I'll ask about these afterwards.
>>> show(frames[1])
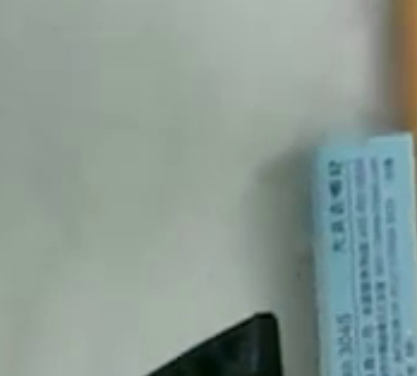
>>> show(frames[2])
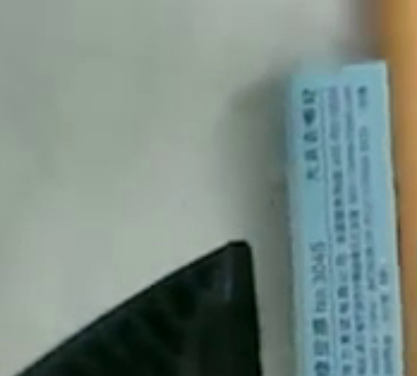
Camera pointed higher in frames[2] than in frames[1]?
no
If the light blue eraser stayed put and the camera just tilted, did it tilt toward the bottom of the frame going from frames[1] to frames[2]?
yes
